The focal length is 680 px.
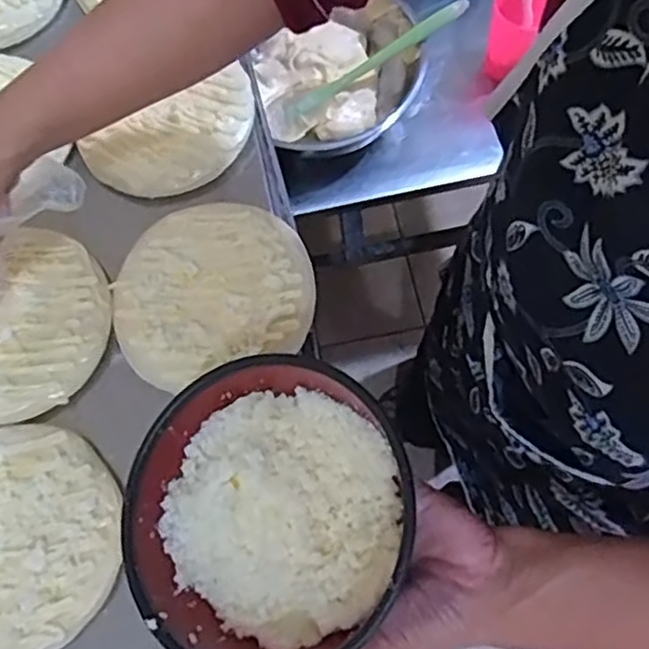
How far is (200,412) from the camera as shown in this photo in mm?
364

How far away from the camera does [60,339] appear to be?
496 millimetres

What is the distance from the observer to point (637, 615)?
1.061ft

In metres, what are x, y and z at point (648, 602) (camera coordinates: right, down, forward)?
(0.148, 0.125, 0.322)

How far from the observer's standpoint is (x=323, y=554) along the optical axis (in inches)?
13.60

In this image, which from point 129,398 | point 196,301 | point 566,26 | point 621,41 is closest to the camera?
point 621,41

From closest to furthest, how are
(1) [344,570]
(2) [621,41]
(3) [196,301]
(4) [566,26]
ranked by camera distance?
1. (2) [621,41]
2. (4) [566,26]
3. (1) [344,570]
4. (3) [196,301]

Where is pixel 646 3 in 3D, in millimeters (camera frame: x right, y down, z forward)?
(110, -110, 227)

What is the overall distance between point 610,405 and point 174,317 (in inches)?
12.37

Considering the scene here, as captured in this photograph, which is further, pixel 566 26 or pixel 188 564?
pixel 188 564

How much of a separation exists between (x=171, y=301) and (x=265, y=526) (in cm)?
20.6

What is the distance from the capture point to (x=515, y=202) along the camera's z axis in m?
0.317

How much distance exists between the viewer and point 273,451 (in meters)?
0.363

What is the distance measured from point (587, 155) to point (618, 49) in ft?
0.137

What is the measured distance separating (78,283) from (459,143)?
0.503 meters

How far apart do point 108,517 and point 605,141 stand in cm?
37.4

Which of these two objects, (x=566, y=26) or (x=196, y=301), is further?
(x=196, y=301)

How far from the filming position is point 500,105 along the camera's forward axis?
342 mm

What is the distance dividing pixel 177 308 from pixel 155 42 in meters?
0.196

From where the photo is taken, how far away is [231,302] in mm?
495

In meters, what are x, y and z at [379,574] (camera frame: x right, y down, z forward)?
(0.026, 0.116, 0.332)

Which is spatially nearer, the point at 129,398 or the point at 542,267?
the point at 542,267

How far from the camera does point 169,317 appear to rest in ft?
1.628
